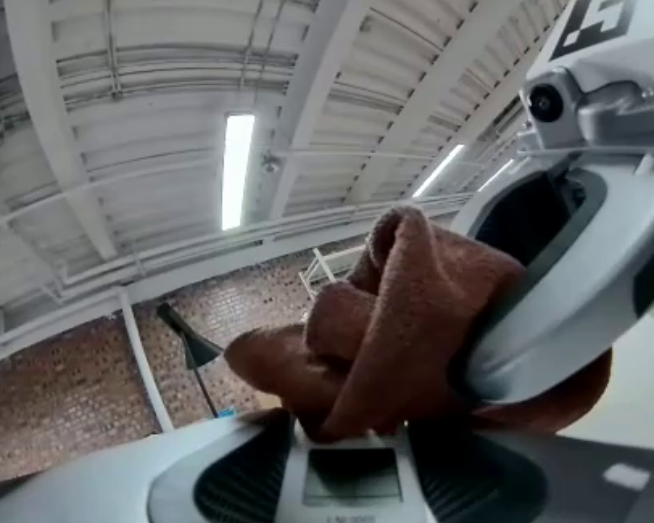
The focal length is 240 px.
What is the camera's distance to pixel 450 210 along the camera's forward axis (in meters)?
5.507

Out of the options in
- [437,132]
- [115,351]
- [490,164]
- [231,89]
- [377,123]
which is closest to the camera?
[231,89]

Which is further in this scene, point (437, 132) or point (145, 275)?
point (437, 132)

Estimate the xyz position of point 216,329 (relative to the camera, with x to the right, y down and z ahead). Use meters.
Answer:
(-1.271, 0.753, 2.596)

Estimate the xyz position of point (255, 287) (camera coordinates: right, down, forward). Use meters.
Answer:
(-0.916, 0.318, 3.040)

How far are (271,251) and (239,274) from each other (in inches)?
22.21

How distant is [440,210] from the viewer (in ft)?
17.553

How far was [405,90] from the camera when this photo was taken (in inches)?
102.69

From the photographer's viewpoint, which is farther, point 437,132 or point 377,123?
point 437,132

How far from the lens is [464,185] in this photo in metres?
5.667

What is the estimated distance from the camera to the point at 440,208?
5.356 m

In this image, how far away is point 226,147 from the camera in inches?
61.82

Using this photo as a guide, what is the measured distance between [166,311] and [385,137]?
346.4 centimetres

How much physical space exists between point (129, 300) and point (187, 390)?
4.042ft

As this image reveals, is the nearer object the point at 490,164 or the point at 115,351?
the point at 115,351

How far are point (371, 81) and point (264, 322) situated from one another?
2.972m

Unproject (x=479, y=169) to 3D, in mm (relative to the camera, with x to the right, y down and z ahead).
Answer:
(3636, -2312, 5215)

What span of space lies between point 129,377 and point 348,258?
9.648 ft

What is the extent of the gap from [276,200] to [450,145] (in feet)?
11.144

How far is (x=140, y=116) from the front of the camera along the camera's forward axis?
4.980 feet

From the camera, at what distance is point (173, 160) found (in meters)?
1.998

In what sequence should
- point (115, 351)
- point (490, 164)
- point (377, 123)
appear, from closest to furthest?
point (115, 351), point (377, 123), point (490, 164)

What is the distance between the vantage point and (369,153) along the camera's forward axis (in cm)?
273.5
